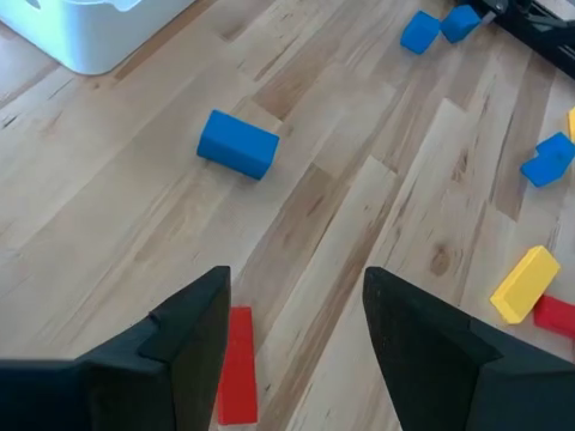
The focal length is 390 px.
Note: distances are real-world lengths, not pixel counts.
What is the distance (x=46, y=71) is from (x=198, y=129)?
0.134 meters

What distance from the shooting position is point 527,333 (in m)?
0.378

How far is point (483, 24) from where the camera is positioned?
1.858 ft

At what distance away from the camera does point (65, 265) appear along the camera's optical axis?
0.877 feet

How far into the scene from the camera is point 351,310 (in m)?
0.329

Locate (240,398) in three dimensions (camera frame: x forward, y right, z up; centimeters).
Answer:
(26.0, -3.2, -12.4)

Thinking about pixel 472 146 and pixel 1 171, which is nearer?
pixel 1 171

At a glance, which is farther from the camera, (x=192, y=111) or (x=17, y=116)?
(x=192, y=111)

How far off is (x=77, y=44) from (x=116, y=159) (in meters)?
0.092

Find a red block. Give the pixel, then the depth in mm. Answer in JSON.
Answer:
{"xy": [236, 366], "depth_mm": 264}

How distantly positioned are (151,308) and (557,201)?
46.4 centimetres

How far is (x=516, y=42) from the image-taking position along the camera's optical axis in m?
0.578

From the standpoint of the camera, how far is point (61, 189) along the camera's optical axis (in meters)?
0.285

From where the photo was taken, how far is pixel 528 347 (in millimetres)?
67

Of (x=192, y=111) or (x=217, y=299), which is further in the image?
(x=192, y=111)

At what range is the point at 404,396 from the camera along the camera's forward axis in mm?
85

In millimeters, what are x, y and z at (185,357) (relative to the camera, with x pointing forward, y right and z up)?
(61, -16, -23)

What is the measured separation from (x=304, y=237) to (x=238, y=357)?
0.387ft
